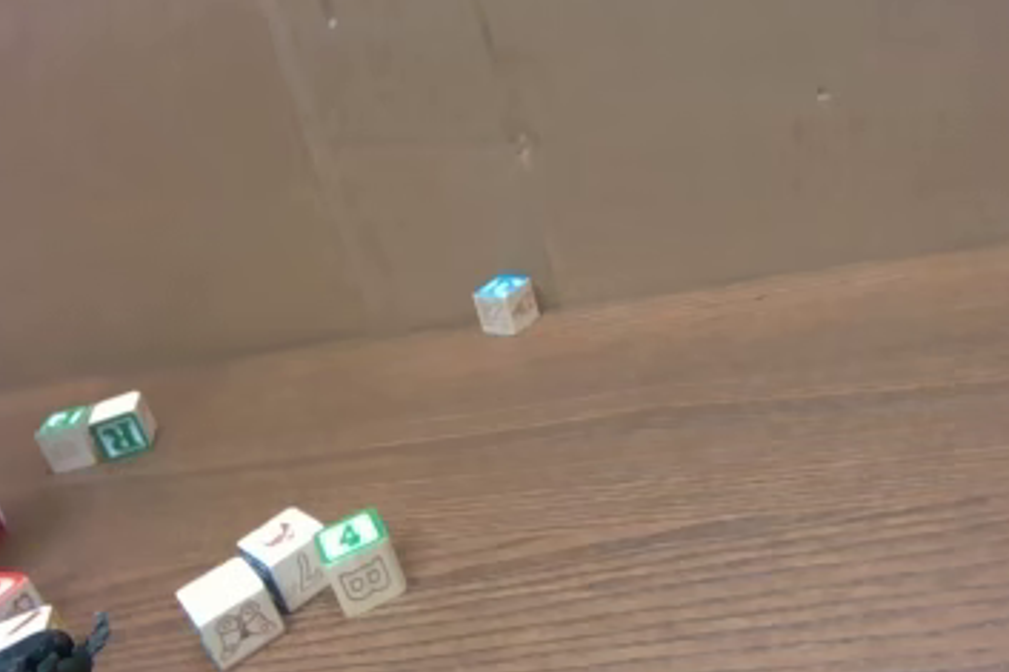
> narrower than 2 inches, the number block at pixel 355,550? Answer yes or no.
Yes.
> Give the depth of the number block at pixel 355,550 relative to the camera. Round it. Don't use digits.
Sixteen inches.
